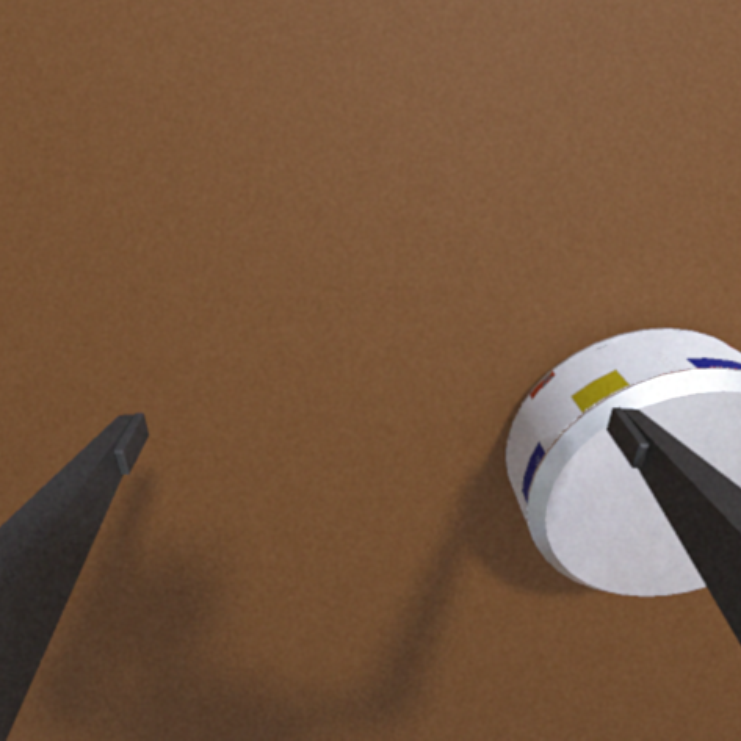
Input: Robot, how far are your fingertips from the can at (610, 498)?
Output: approx. 7.9 cm
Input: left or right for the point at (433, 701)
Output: right
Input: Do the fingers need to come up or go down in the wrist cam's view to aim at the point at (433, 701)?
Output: down
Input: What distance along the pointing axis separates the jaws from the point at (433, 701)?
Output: approx. 4.2 cm
